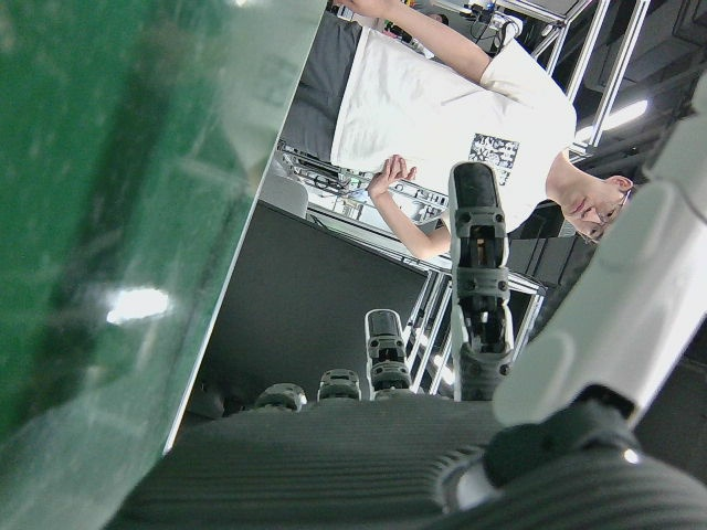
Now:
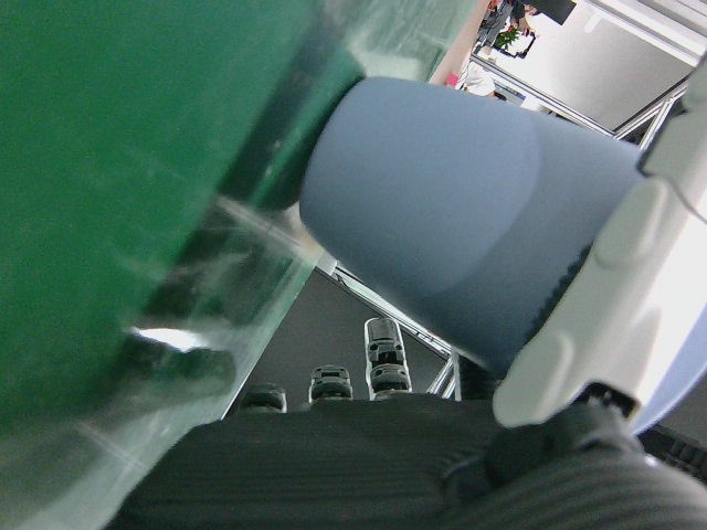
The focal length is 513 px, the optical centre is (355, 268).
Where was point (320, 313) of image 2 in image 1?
[291, 253]
